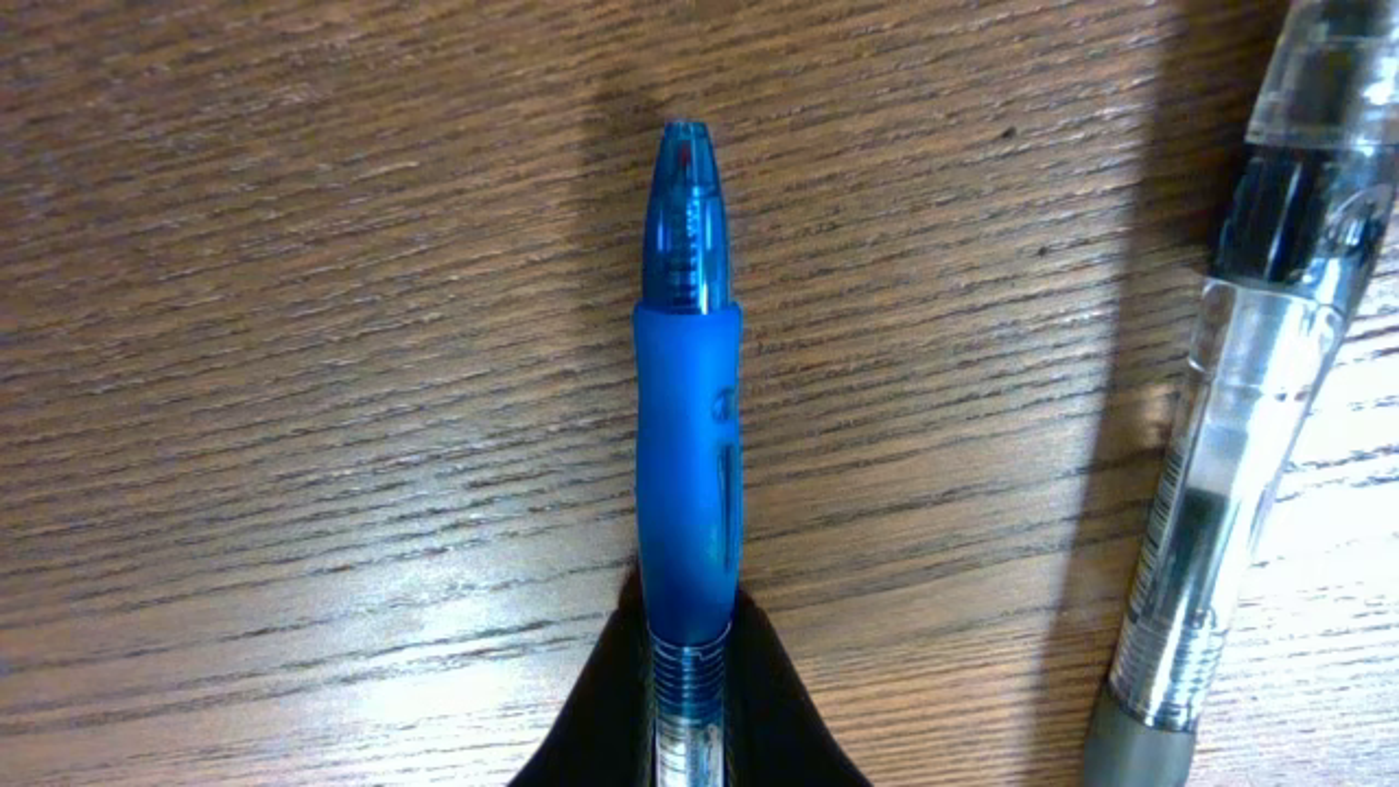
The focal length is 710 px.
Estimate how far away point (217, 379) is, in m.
0.083
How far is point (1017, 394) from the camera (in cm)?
8.1
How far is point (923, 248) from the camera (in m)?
0.075
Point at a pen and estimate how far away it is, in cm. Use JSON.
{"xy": [687, 318], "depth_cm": 6.9}
